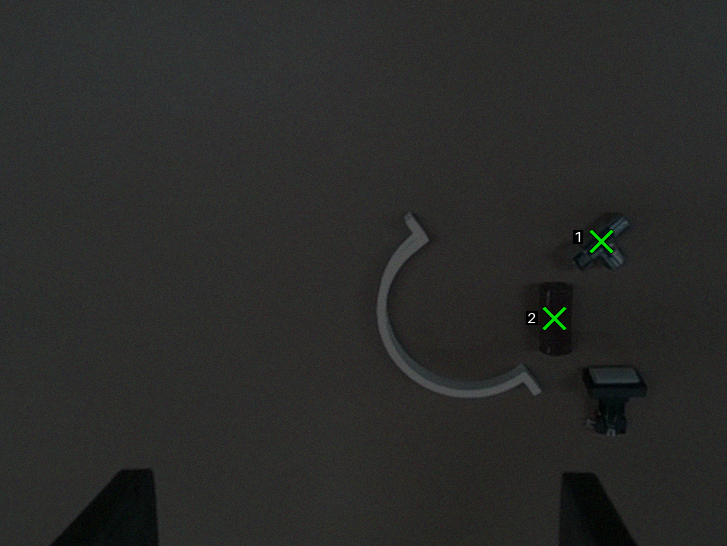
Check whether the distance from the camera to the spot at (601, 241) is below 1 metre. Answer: Yes.
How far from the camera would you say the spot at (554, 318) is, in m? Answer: 0.602 metres.
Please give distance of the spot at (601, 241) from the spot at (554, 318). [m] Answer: 0.079 metres.
